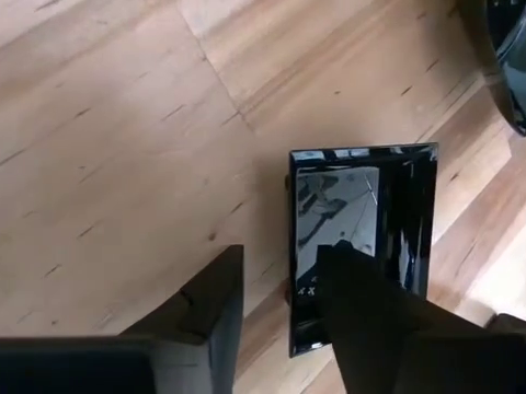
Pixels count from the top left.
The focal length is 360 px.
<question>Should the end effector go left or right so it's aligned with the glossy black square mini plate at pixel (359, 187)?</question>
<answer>right</answer>
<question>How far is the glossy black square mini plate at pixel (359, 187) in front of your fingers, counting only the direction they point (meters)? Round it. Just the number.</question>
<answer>0.01</answer>
